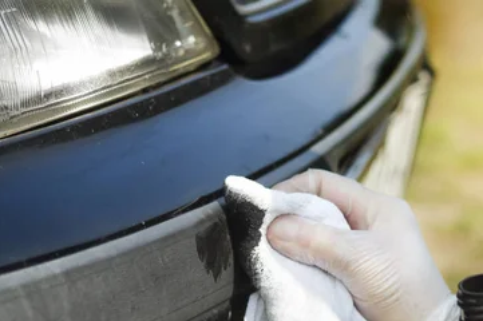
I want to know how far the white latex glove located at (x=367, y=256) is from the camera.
Along the camera's viewing axis, the white latex glove located at (x=367, y=256) is 95.6 cm out.
